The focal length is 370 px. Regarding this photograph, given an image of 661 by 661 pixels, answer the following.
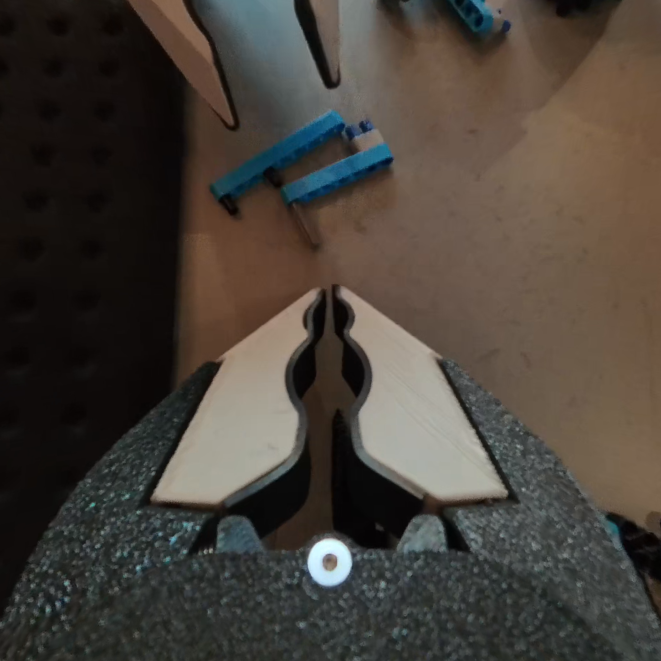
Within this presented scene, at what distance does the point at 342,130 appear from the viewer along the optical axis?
0.580 feet

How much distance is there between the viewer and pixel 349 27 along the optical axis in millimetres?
191

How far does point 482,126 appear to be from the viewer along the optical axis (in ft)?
0.590

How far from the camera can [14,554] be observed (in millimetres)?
127

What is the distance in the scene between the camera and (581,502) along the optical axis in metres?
0.063

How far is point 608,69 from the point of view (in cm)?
18.5

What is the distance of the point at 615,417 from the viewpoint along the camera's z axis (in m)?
0.153

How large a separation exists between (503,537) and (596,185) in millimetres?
183

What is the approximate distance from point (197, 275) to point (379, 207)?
90 mm

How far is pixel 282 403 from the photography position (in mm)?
83

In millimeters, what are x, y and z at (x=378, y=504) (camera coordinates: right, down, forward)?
(9, 34, 73)

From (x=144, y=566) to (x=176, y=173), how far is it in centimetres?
16.5

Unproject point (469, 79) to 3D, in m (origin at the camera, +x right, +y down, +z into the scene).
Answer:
(0.071, -0.128, 0.185)

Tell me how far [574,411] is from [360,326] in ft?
0.361

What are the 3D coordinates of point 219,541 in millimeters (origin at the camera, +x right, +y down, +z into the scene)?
(-17, 33, 58)

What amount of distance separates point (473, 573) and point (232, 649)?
0.032m

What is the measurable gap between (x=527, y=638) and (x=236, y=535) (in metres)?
0.041

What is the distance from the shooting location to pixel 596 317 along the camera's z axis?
0.161 metres
